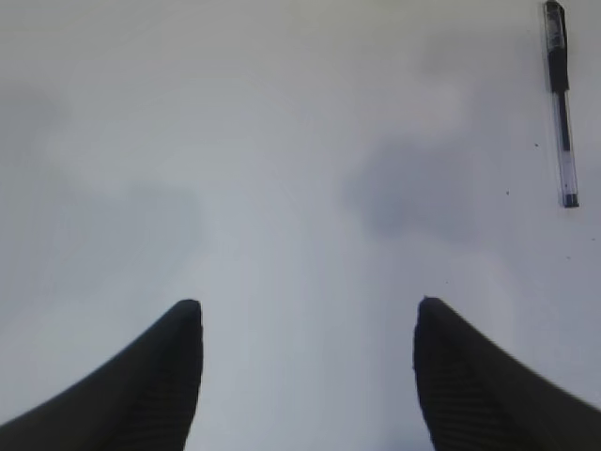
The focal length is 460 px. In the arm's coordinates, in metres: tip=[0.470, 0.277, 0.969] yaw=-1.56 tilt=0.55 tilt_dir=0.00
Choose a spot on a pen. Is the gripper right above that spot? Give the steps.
Pen: pixel (560, 72)
Spot straight below the gripper: (301, 310)
Error right in the picture ≈ 0.180 m
Error up in the picture ≈ 0.167 m
Picture right, in the arm's axes = (cos(yaw), sin(yaw)) = (cos(-1.56), sin(-1.56)) = (0.011, -1.000)
Picture up, in the arm's axes = (-sin(yaw), cos(yaw)) = (1.000, 0.011)
Move = error right × picture right + error up × picture up = 0.180 × (0.011, -1.000) + 0.167 × (1.000, 0.011) = (0.169, -0.178) m
New position = tip + move = (0.470, 0.277) + (0.169, -0.178) = (0.639, 0.099) m
Distance to move = √(0.169² + (-0.178)²) = 0.245 m
Lined up (within 0.02 m)? 0.245 ≥ 0.02, so no
